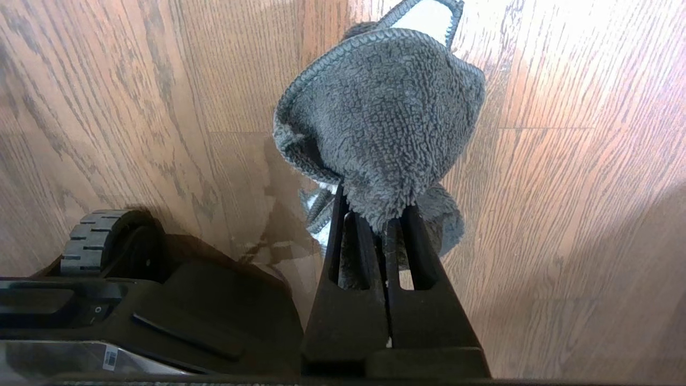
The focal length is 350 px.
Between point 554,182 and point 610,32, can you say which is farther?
point 554,182

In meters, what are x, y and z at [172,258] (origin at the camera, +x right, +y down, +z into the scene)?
(-0.276, 0.114, 0.559)

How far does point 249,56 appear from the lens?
16.16 inches

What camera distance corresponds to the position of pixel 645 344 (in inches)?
24.92

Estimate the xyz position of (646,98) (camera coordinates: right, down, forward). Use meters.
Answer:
(0.374, -0.109, 0.421)

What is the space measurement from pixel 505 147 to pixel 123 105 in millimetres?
502

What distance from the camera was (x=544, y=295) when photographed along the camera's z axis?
0.587 meters

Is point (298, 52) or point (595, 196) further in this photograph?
point (595, 196)

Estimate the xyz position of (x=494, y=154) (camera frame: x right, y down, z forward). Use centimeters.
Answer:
(20.6, -4.5, 46.9)

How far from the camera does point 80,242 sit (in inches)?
16.33

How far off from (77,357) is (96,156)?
0.286 metres

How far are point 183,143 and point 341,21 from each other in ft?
0.847

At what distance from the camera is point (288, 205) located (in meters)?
0.507

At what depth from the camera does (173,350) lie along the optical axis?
12.20 inches

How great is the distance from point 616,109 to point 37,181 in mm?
793

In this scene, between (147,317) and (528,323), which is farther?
(528,323)

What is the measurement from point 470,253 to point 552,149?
0.195m

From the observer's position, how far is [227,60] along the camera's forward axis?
0.414 metres

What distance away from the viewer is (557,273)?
56.3 cm

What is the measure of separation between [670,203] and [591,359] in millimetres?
357

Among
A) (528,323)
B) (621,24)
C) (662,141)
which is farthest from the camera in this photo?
(528,323)

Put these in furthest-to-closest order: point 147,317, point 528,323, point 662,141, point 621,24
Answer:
point 528,323 → point 662,141 → point 621,24 → point 147,317

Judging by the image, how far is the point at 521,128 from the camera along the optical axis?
17.74 inches
